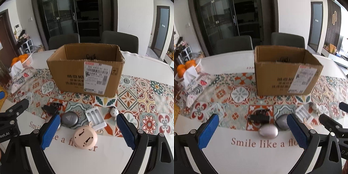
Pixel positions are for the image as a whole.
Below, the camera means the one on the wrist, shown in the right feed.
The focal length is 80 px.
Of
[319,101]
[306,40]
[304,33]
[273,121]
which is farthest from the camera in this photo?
[306,40]

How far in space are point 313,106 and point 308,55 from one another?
215 millimetres

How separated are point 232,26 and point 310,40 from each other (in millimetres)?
3411

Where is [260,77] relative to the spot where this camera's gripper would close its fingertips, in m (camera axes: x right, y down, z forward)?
(0.010, -0.070, 0.128)

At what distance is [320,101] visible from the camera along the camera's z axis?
30.7 cm

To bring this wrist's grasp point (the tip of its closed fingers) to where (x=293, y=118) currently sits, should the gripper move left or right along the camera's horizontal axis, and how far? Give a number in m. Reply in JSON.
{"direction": "right", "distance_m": 0.057}

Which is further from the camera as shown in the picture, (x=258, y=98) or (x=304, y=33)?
(x=304, y=33)

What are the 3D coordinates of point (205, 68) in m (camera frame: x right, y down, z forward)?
(-0.420, -0.152, 0.518)

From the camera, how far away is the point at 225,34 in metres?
1.28

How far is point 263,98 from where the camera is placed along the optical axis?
1.082ft

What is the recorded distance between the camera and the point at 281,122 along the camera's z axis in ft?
0.78

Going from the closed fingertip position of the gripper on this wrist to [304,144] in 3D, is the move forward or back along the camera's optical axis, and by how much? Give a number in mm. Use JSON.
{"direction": "back", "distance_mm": 72}

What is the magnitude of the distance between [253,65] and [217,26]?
4.766 feet

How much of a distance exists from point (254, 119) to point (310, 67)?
24.6 centimetres

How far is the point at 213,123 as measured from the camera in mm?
84

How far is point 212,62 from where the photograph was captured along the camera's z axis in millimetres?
557

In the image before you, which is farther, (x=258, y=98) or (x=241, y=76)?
(x=241, y=76)

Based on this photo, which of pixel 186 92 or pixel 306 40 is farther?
pixel 306 40

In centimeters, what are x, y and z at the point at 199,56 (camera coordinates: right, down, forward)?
(-129.6, -68.1, 133.7)

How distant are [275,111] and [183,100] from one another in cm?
51.1

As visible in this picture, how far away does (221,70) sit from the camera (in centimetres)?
47.0

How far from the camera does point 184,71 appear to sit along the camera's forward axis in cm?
34.8

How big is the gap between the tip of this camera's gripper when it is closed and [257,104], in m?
0.19

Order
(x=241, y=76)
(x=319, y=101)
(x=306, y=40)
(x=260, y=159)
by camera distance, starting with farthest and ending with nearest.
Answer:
1. (x=306, y=40)
2. (x=241, y=76)
3. (x=319, y=101)
4. (x=260, y=159)

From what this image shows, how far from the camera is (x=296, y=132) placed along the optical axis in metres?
0.08

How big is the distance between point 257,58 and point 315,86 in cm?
32.3

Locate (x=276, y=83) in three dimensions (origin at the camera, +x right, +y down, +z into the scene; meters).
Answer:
(0.052, -0.010, 0.276)
